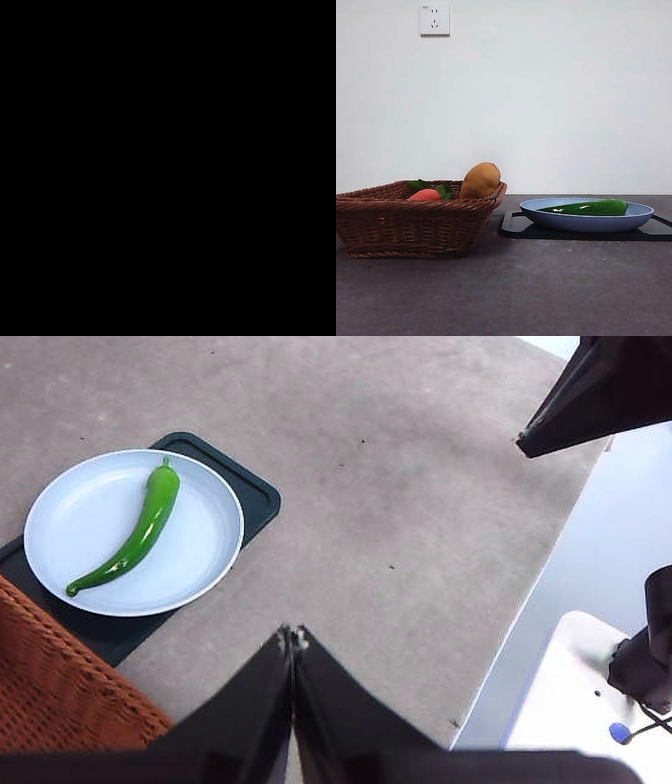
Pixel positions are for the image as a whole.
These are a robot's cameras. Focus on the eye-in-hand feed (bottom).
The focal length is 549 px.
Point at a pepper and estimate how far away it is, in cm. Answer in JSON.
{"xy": [129, 544], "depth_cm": 52.3}
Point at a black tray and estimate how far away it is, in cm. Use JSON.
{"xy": [249, 490], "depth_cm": 60.0}
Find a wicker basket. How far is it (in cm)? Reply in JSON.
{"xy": [18, 692], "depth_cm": 43.5}
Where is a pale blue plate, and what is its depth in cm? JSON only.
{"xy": [67, 501], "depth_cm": 55.3}
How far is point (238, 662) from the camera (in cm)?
48.2
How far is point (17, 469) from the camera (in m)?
0.58
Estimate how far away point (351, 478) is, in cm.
63.5
